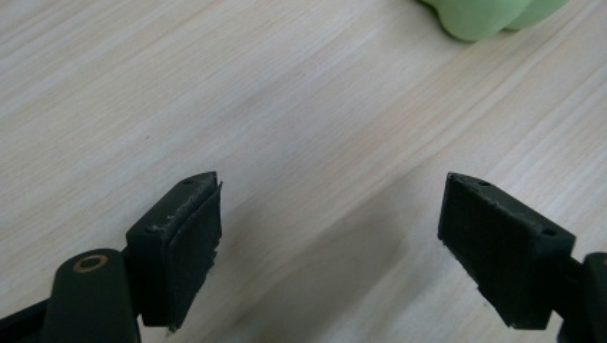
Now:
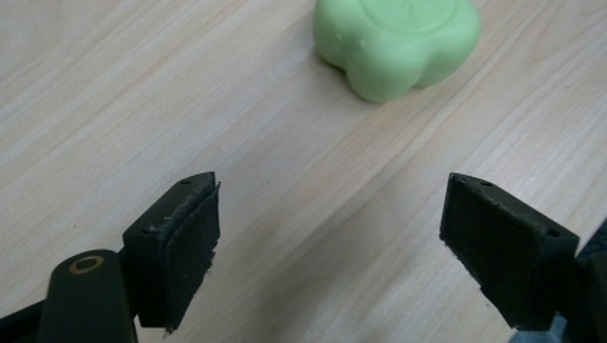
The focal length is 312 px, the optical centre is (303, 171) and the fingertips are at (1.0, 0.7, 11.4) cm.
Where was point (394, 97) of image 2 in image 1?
[487, 36]
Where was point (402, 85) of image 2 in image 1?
[503, 19]
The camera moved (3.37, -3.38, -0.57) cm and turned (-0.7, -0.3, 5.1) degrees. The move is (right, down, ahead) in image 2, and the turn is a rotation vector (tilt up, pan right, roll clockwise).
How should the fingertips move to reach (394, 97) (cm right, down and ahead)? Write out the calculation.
Match in image 1: (487, 36)
Lens distortion: small
With the camera's turn undone = (487, 36) rotated by (0.7, 0.3, -5.1) degrees = (477, 15)
Parallax in x = 477 − 394 = 83 px
Pixels from centre = 477 − 303 = 174 px
Depth = (focal length × move right − pixels from centre × move ahead) / parallax = (312 × 3.37 − 174 × (-0.57)) / 83 = (1051.44 − (-99.18)) / 83 = 1150.62 / 83 = 13.9 cm
Right of the camera = (x − centre x) × depth / focal length = (394 − 303) × 13.9 / 312 = 4.1 cm
Down from the camera = (y − centre y) × depth / focal length = (97 − 171) × 13.9 / 312 = -3.3 cm
From the fingertips = (right, down, depth) − fingertips = (4.1, -3.3, 13.9) − (1.0, 0.7, 11.4) = (3.1, -4.0, 2.5) cm
Would the fingertips close on that exact spot? no
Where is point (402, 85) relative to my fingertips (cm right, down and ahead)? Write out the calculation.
Match in image 1: (503, 19)
Lens distortion: small
With the camera's turn undone = (503, 19) rotated by (0.7, 0.3, -5.1) degrees = (492, -4)
Parallax in x = 492 − 402 = 90 px
Pixels from centre = 492 − 303 = 189 px
Depth = (focal length × move right − pixels from centre × move ahead) / parallax = (312 × 3.37 − 189 × (-0.57)) / 90 = (1051.44 − (-107.73)) / 90 = 1159.17 / 90 = 12.9 cm
Right of the camera = (x − centre x) × depth / focal length = (402 − 303) × 12.9 / 312 = 4.1 cm
Down from the camera = (y − centre y) × depth / focal length = (85 − 171) × 12.9 / 312 = -3.6 cm
From the fingertips = (right, down, depth) − fingertips = (4.1, -3.6, 12.9) − (1.0, 0.7, 11.4) = (3.1, -4.3, 1.5) cm
Would the fingertips close on that exact spot? no
